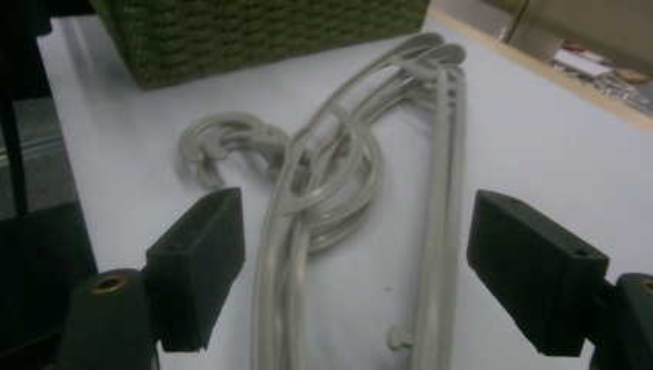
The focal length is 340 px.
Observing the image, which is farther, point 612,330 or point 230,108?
point 230,108

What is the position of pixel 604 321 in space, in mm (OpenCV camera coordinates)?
(55, 27, 65)

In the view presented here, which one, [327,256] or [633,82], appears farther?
[633,82]

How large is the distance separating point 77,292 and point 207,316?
0.03 metres

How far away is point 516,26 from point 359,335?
1826mm

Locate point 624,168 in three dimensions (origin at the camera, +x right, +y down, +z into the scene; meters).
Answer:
(0.274, -0.015, 0.305)

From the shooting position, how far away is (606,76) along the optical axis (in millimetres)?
1908

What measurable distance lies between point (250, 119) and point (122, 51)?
147 mm

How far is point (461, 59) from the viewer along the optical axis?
1.189 ft

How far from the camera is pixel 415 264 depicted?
218 millimetres

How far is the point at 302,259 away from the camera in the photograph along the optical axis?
0.658ft

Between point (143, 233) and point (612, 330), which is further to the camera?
point (143, 233)

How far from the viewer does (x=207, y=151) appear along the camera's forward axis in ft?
0.81

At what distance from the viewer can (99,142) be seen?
0.26 meters

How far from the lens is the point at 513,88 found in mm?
389

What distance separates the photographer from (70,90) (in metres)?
0.30

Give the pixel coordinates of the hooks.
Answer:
(294, 191)

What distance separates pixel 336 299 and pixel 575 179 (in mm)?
241
